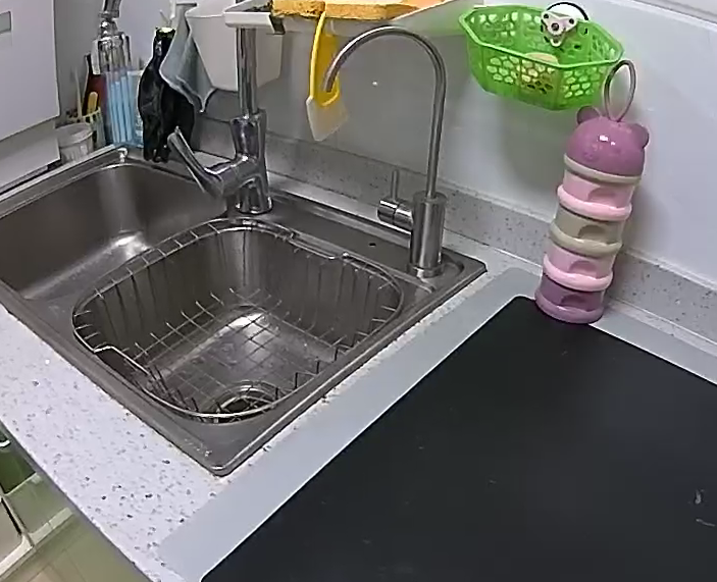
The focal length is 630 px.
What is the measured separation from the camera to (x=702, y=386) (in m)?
0.55

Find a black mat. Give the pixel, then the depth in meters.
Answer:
(616,550), 0.389 meters

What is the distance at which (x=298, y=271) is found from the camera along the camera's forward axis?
78.3cm

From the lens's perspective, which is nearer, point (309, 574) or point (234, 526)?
point (309, 574)

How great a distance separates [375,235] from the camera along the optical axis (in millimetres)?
786

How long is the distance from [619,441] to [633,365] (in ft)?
0.38

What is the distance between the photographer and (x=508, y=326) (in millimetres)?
621

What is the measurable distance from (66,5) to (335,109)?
853 mm

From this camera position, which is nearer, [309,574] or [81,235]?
[309,574]

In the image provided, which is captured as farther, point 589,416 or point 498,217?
point 498,217

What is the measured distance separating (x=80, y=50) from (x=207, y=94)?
1.568 ft

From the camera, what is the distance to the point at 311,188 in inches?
36.03

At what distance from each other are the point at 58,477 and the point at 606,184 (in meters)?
0.54

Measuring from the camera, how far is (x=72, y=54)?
1153 millimetres

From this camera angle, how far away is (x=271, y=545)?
40.0 centimetres

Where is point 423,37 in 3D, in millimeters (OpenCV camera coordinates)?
(53, -249, 574)

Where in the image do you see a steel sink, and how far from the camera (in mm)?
(218,285), 830 mm

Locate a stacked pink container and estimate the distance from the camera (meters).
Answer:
(591,224), 0.571 meters

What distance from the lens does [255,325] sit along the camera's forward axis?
848 mm

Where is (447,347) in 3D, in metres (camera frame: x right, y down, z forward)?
(0.084, 0.053, 0.591)
